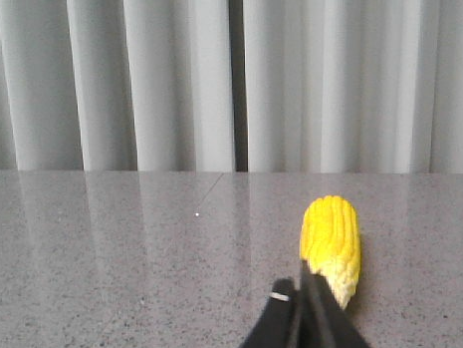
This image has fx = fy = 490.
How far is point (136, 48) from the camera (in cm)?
72.8
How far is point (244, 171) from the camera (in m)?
0.79
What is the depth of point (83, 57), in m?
0.73
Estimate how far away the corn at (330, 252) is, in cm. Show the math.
Real size ~ 4.7 cm
Edge pixels: (300, 252), (360, 252)
Size in pixels = 360 - 300 = 60 px
Distance from the camera = focal length * real size / size in pixels = 490 * 4.7 / 60 = 38.4 cm
